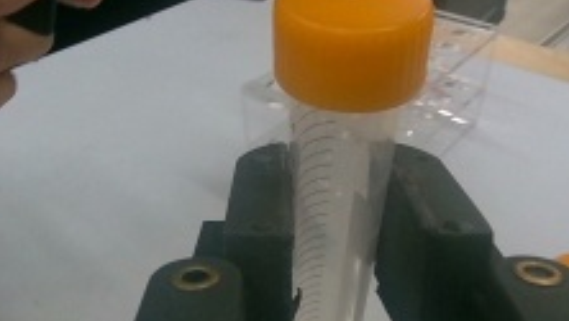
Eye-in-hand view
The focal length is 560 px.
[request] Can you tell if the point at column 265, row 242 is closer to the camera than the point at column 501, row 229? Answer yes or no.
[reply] yes
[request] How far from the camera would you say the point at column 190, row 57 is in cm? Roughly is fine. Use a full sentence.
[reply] From the viewpoint of this photo, the point at column 190, row 57 is 50 cm away.
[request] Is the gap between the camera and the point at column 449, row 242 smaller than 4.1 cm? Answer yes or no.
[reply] no
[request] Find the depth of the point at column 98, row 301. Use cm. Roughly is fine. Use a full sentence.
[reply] The point at column 98, row 301 is at a depth of 28 cm.
